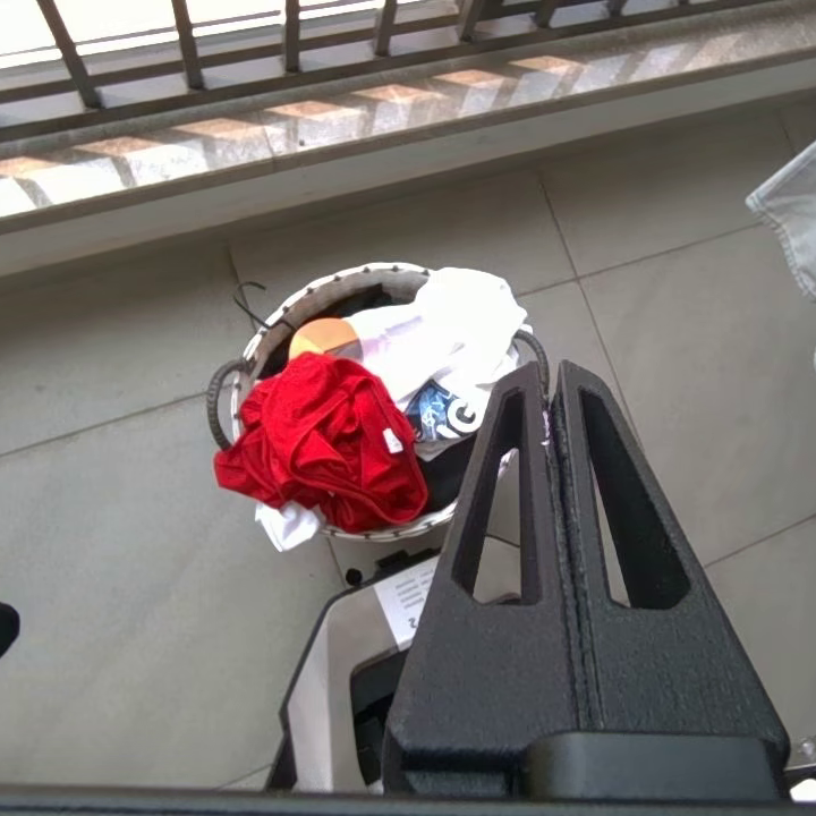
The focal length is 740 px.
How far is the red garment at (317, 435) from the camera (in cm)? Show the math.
True span ≈ 22.8 cm
Edge pixels: (241, 410), (419, 468)
Span in pixels = √((419 − 241)² + (468 − 410)²) = 187 px
Distance from the camera = focal length × true span / span in pixels = 740 × 22.8 / 187 = 90.2 cm
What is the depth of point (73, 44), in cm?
81.3
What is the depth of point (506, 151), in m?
1.311
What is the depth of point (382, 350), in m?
0.986
